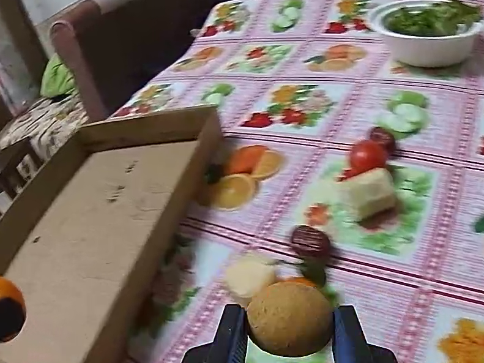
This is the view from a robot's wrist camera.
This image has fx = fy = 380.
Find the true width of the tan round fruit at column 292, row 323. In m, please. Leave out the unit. 0.026
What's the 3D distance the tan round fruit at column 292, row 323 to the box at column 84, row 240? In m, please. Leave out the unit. 0.265
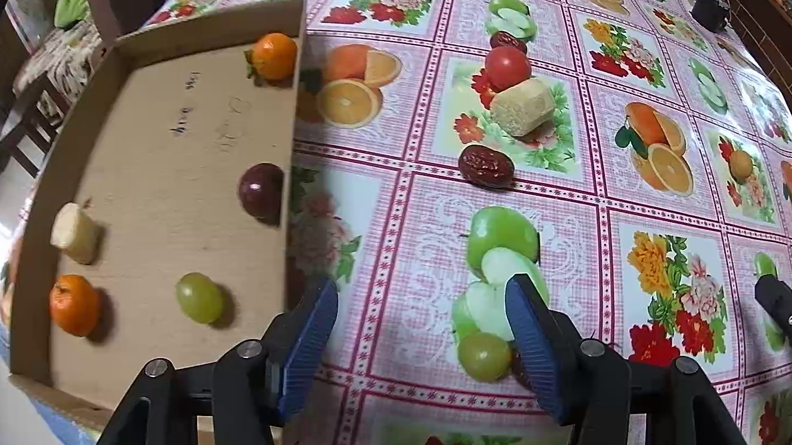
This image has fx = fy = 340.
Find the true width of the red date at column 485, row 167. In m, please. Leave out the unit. 0.021
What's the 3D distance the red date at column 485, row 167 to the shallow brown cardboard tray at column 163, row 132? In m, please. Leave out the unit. 0.224
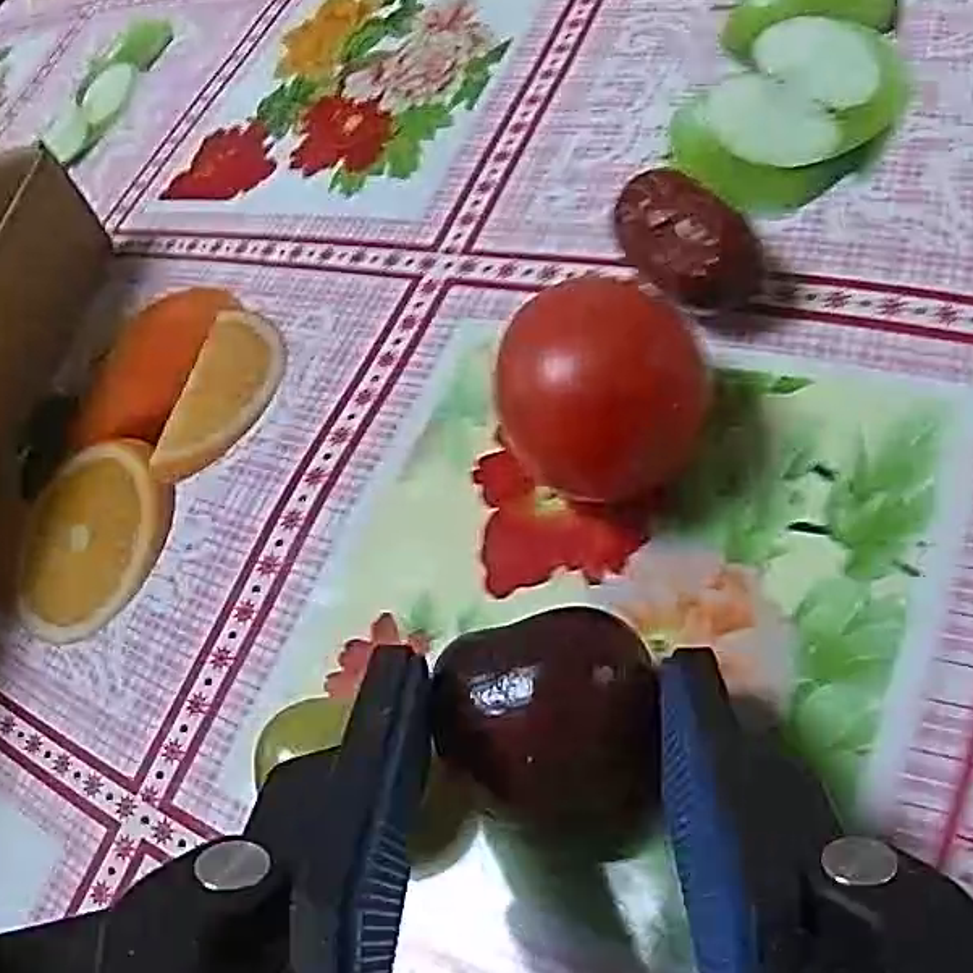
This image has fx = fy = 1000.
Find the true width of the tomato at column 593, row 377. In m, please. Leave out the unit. 0.031
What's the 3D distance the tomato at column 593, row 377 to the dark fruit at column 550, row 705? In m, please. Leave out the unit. 0.046
